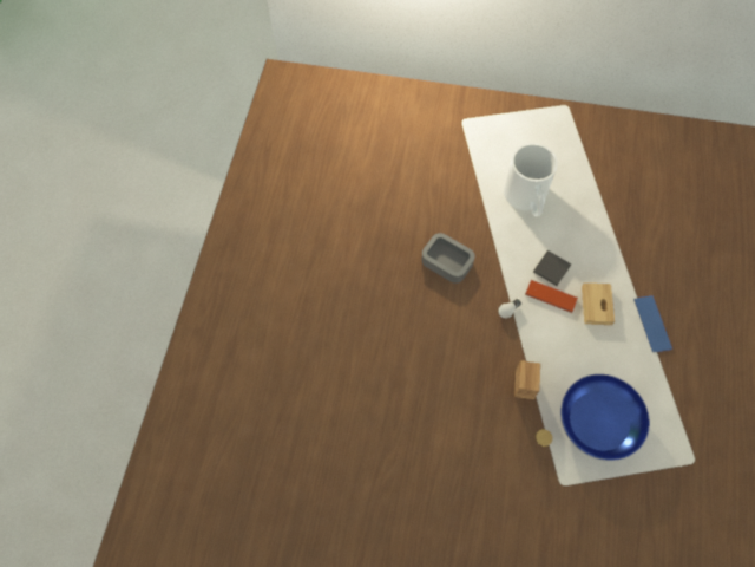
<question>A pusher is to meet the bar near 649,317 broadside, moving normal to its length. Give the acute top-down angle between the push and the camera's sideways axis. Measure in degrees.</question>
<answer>8°</answer>
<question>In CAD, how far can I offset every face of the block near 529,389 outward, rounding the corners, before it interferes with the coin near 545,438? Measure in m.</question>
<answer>0.048 meters</answer>
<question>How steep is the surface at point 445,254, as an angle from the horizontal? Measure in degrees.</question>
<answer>1°</answer>
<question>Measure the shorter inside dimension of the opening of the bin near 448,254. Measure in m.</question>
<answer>0.043 meters</answer>
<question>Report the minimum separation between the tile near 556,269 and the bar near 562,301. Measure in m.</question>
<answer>0.009 meters</answer>
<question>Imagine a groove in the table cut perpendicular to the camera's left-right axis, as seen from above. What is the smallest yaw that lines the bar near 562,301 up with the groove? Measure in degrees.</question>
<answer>64°</answer>
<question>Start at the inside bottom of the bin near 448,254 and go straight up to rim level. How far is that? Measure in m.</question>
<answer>0.018 meters</answer>
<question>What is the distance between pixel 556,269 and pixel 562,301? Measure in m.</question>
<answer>0.059 meters</answer>
